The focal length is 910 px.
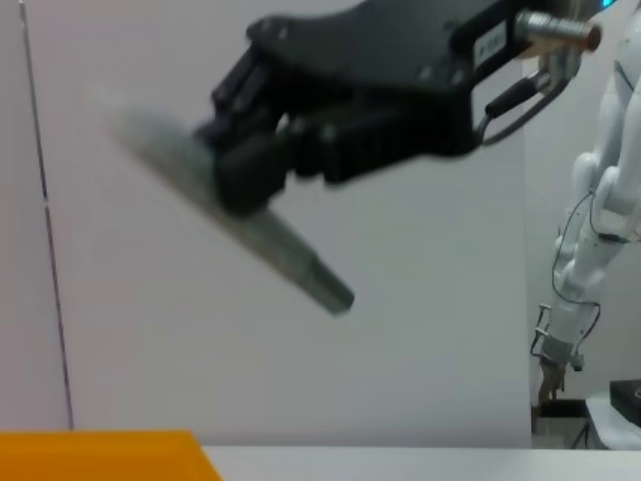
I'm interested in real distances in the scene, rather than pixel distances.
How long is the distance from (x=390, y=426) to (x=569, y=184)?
180.7cm

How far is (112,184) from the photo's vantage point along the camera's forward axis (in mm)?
758

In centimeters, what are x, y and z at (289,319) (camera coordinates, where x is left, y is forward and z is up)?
(2.5, 75.5, -6.5)

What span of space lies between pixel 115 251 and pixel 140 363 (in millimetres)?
97

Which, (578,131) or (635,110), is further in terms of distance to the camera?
(578,131)

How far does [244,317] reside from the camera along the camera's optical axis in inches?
29.94

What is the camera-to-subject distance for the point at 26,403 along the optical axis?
2.421ft

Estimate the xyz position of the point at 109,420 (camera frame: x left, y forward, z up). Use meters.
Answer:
(0.182, 0.794, -0.155)

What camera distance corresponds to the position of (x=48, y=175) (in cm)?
76.4

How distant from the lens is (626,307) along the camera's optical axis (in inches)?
93.15

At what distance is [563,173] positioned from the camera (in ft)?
7.983

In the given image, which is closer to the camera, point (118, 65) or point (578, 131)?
point (118, 65)

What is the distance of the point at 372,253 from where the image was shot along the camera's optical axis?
2.412 feet

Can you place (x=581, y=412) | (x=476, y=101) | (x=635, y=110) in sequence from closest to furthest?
(x=476, y=101) → (x=635, y=110) → (x=581, y=412)

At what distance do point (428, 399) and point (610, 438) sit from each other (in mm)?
1406

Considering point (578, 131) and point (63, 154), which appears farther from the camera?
point (578, 131)

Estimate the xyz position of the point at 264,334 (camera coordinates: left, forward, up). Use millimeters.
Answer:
(47, 761, -78)

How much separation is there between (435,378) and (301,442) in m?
0.127

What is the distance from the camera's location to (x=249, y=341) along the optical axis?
76.4 centimetres

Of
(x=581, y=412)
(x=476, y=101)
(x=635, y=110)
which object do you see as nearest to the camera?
(x=476, y=101)

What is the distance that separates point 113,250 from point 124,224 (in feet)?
0.079

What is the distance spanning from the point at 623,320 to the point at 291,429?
5.891 feet

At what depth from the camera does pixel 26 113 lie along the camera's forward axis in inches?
29.55
